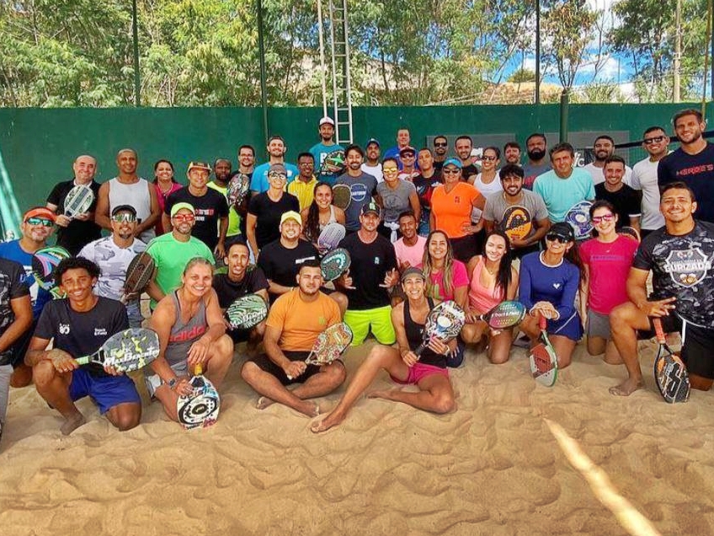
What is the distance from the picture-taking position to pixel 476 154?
8.76 meters

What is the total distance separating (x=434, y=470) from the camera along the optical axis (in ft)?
11.2

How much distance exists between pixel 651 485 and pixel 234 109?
34.1ft

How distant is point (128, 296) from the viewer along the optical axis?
4.70m

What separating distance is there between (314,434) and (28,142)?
956 cm

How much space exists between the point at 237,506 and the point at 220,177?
4521mm

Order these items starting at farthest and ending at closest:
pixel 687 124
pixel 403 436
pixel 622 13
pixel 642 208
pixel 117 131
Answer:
pixel 622 13 > pixel 117 131 > pixel 642 208 > pixel 687 124 > pixel 403 436

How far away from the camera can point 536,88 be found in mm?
12982

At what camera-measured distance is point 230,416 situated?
4147 millimetres

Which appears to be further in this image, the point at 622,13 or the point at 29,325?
the point at 622,13

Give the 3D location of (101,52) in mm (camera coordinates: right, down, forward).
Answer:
(-7612, -6419, 17639)

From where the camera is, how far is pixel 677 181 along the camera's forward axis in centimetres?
429

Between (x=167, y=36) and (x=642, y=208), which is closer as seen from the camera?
(x=642, y=208)

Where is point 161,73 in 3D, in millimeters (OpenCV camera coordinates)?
(-5803, -5765, 17497)

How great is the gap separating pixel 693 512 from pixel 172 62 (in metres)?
17.5

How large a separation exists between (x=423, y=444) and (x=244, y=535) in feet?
4.17

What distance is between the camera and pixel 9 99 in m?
17.7

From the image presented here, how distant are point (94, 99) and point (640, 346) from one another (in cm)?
1636

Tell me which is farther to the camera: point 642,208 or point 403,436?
point 642,208

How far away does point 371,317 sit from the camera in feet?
16.9

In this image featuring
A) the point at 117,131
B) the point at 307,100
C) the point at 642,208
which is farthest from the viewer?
the point at 307,100

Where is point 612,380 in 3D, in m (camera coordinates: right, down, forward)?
(1.99, 0.88, 4.46)

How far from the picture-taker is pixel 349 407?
4079 millimetres
